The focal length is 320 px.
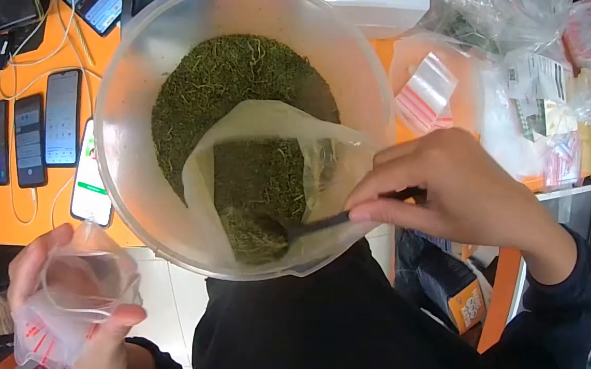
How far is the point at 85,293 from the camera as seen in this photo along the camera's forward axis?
0.15 m

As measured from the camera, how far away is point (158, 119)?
1.081 ft

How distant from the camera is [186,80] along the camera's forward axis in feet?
1.07

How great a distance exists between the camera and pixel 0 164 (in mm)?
405

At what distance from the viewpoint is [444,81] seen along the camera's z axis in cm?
47.5

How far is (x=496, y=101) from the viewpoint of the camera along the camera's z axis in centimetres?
46.2

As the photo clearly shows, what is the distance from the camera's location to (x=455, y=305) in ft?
2.84

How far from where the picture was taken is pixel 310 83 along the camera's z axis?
0.36 metres

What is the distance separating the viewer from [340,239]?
241mm

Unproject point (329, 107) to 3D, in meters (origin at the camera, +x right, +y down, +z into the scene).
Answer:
(0.040, -0.087, 0.359)
